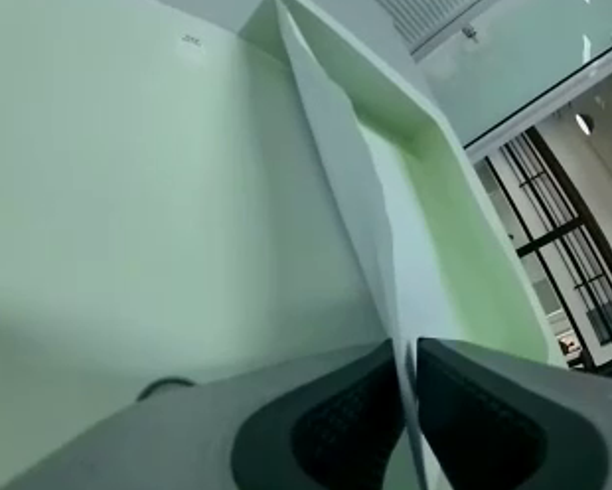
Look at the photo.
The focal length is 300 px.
The point at [255, 129] appears at a camera distance of seven inches.
The point at [368, 119] appears at a camera distance of eleven inches.
The point at [228, 38] appears at a camera distance of eight inches.
The point at [455, 356] appears at a camera distance of three inches.
